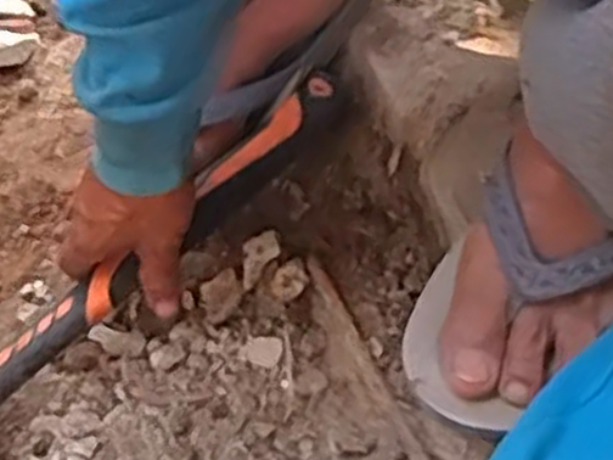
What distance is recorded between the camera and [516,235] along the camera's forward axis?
42.8 cm

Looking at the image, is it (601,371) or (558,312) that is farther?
(558,312)

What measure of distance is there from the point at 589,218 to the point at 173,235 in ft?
0.709

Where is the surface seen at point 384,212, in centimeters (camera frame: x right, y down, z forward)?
(4.8, -1.1, 60.0)

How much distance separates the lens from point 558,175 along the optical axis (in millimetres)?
436

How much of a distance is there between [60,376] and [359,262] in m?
0.201

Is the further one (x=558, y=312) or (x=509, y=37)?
(x=509, y=37)

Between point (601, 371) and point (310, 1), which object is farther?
point (310, 1)

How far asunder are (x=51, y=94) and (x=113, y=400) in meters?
0.291

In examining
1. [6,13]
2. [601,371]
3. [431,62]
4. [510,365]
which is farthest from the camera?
[6,13]

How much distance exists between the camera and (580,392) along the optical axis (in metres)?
0.374

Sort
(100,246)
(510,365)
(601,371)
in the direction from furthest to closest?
(100,246), (510,365), (601,371)

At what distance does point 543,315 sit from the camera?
41.8cm

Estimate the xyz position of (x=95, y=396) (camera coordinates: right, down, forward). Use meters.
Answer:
(-0.130, 0.103, 0.589)

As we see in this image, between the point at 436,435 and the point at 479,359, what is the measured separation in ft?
0.366

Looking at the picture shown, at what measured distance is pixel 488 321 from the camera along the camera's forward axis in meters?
0.421

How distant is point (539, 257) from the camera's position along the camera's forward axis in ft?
1.400

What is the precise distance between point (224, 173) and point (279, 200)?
0.197ft

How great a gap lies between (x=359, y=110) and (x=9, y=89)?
326 mm

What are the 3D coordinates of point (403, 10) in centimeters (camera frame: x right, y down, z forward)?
(6.3, -14.4, 63.1)

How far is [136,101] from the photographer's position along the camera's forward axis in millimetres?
455

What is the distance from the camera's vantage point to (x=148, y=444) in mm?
565

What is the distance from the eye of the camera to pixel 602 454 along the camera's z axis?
0.358 m
